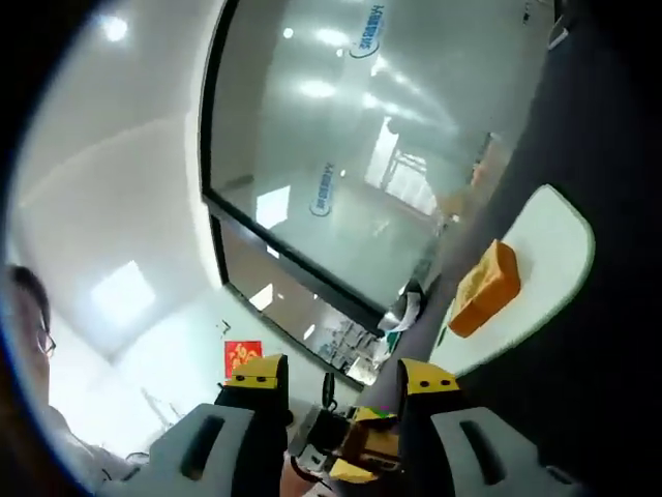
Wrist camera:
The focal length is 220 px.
whether the surface at (x=389, y=325) is farther from the viewer than the surface at (x=243, y=347)
True or false?
false

whether the surface at (x=241, y=246) is farther from the viewer than the surface at (x=392, y=244)
True or false?
true

whether the surface at (x=352, y=88) is farther from the viewer than the surface at (x=183, y=391)
True or false?
false

Tell me the distance between the camera and the surface at (x=294, y=320). [cm] No need to be exact.
161

The surface at (x=183, y=391) from the surface at (x=389, y=325), distance (cm)? No need to be exact.
177

Give the 3D distance separating the surface at (x=352, y=88) and the surface at (x=243, y=347). [cm] No need to be exact.
186

